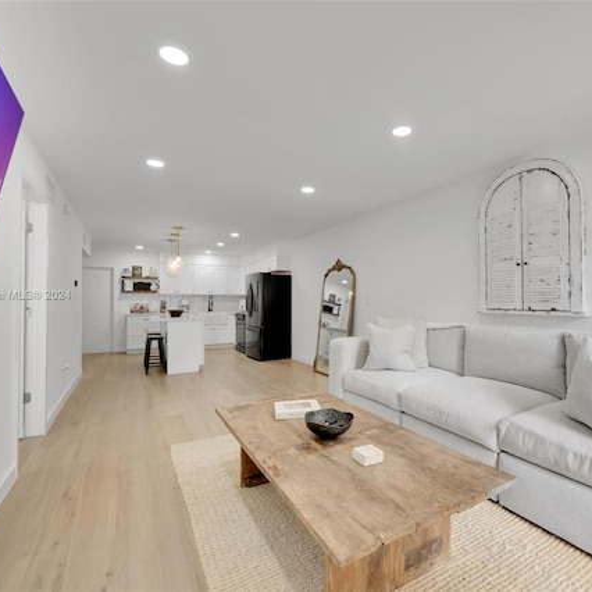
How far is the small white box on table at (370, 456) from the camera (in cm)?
144.2
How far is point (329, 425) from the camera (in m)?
1.691
